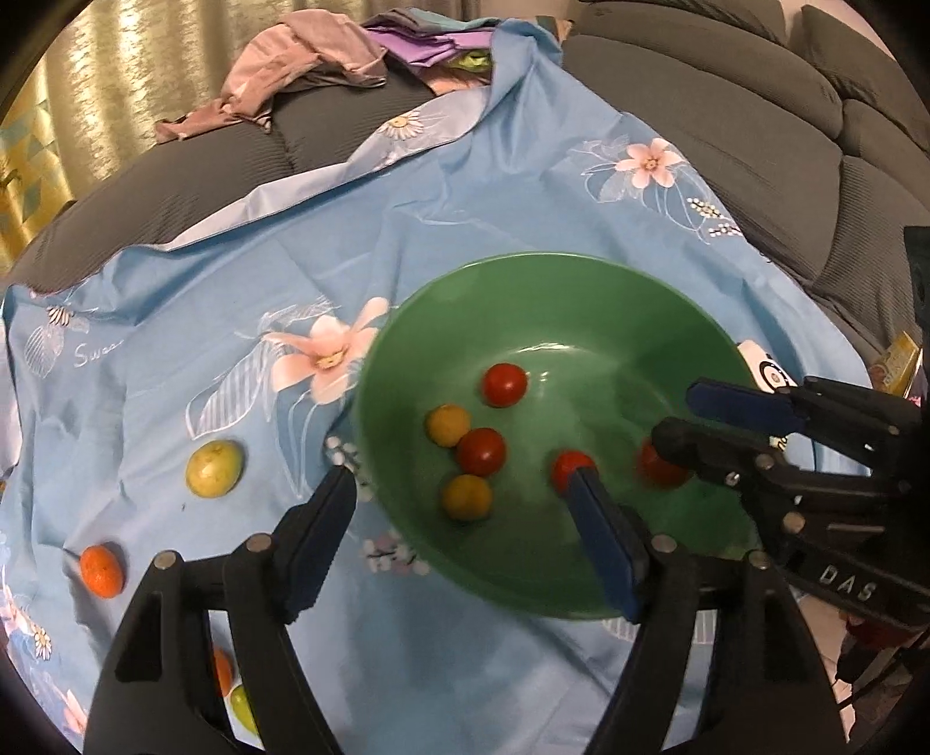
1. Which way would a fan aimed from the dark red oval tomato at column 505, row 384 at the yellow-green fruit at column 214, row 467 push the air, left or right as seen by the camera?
left
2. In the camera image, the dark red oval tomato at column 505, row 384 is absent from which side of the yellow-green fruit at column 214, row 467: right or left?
left
